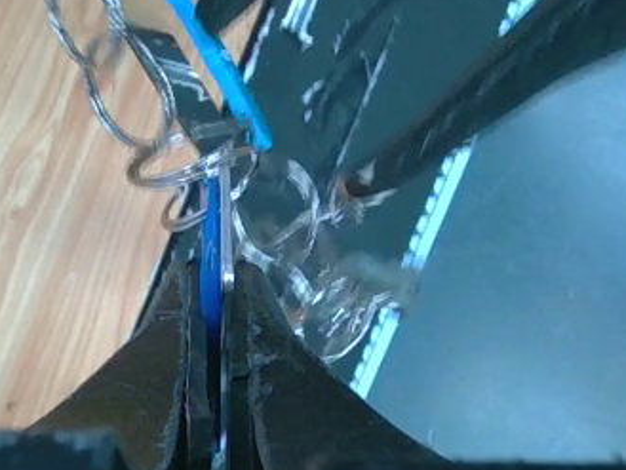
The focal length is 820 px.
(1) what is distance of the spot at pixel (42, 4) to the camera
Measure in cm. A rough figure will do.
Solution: 36
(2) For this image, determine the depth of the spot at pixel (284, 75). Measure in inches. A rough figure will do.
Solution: 16
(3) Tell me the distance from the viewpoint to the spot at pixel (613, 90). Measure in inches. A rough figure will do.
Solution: 18
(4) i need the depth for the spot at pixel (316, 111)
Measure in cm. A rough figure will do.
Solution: 41
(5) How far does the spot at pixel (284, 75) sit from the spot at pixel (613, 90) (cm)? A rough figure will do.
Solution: 18
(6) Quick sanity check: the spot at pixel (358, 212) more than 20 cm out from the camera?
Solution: Yep
